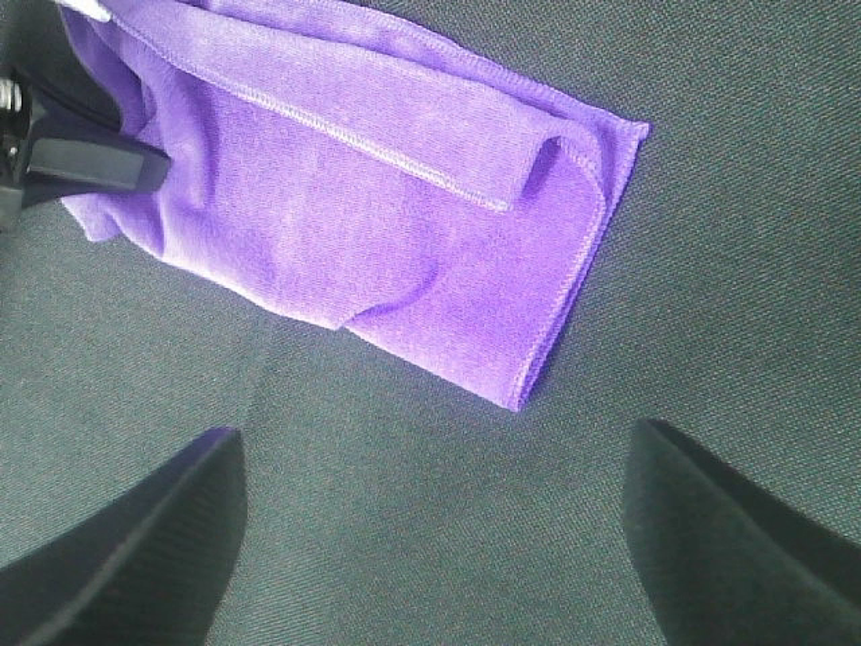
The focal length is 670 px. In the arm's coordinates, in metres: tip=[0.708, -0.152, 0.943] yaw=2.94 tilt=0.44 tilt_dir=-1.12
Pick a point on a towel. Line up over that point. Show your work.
Towel: pixel (371, 181)
Going straight down, the gripper lands at: (548, 383)
Error right in the picture ≈ -0.081 m
Error up in the picture ≈ 0.091 m
Picture right, in the arm's axes = (cos(yaw), sin(yaw)) = (cos(2.94), sin(2.94)) = (-0.980, 0.200)
Picture up, in the arm's axes = (-sin(yaw), cos(yaw)) = (-0.200, -0.980)
Move = error right × picture right + error up × picture up = -0.081 × (-0.980, 0.200) + 0.091 × (-0.200, -0.980) = (0.061, -0.105) m
Target = tip + move = (0.708, -0.152) + (0.061, -0.105) = (0.769, -0.257) m
Length of the move = √(0.061² + (-0.105)²) = 0.121 m
Lined up before the move (within 0.02 m)? 0.121 ≥ 0.02, so no
